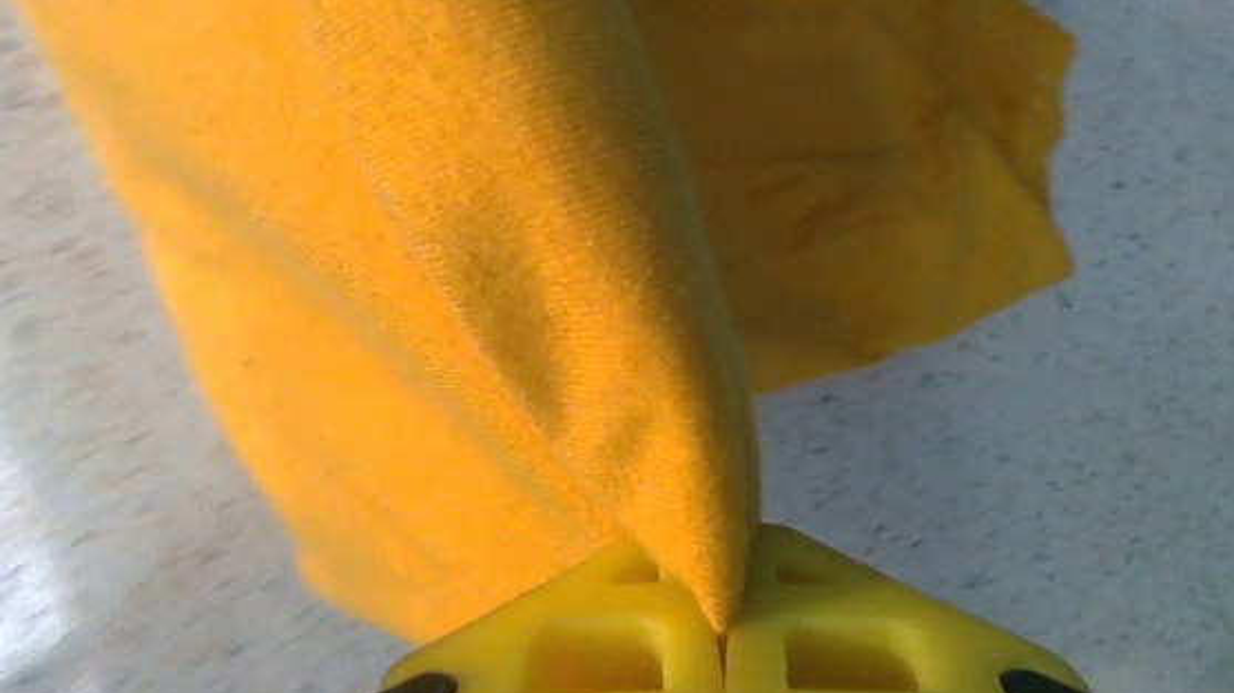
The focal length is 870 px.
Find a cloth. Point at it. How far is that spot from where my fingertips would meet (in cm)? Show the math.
Where the fingertips would meet: pixel (725, 576), depth: about 9.3 cm
Cloth: pixel (705, 23), depth: about 24.9 cm
Forward = object depth - fingertip depth = 24.9 - 9.3 = 15.6 cm
Right of the fingertips: about -0.3 cm
Down from the fingertips: about -10.1 cm
Straight-line distance = sqrt(forward^2 + right^2 + down^2) = sqrt(15.6^2 + (-0.3)^2 + (-10.1)^2) = 18.6 cm
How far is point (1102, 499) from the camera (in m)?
0.31
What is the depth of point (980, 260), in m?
0.29
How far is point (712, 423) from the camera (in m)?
0.08
